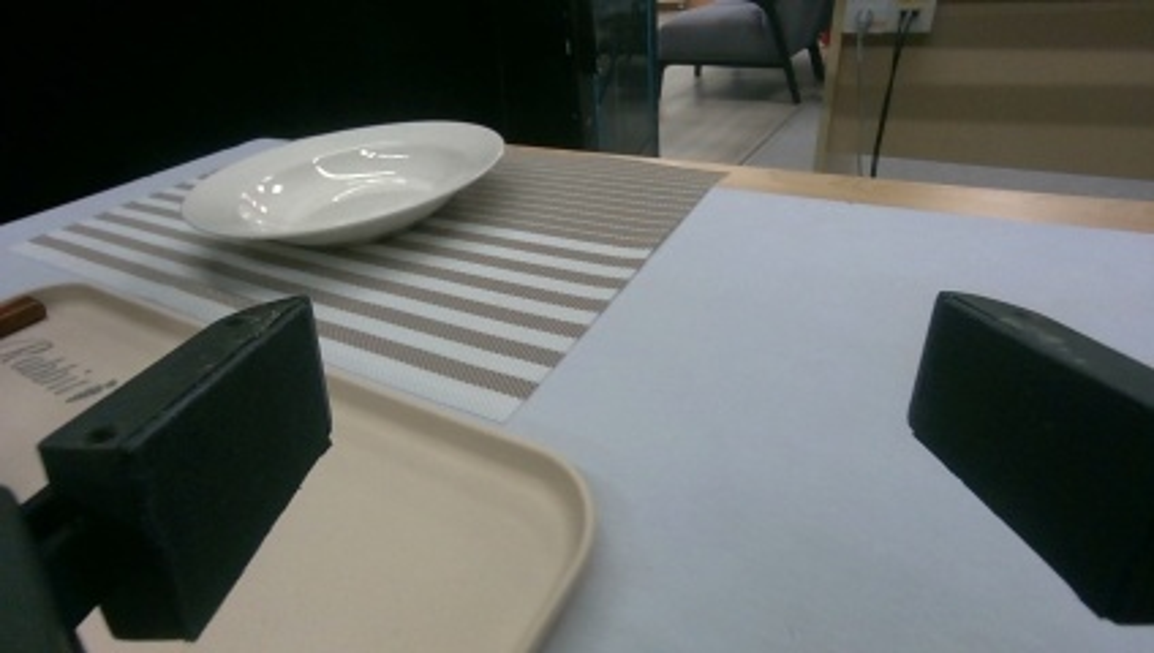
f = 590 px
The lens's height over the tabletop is 15.8 cm.
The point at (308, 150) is 2.9 cm above the tabletop.
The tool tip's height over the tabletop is 8.9 cm.
